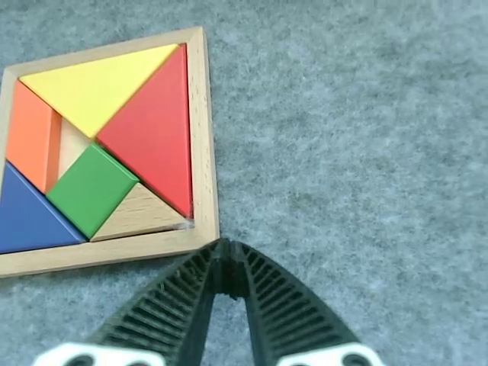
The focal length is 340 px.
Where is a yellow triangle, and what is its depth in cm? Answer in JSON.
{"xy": [87, 91], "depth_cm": 17.8}
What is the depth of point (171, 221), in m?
0.149
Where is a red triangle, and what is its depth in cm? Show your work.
Pixel: (146, 135)
Edges: (97, 134), (189, 131)
Size in pixels = sqrt((189 - 97)^2 + (134 - 131)^2) = 92 px
Physical size ≈ 4.6 cm
Distance = focal length * physical size / size in pixels = 340 * 4.6 / 92 = 17.0 cm
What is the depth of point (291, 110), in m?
0.164
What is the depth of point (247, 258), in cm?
11.4
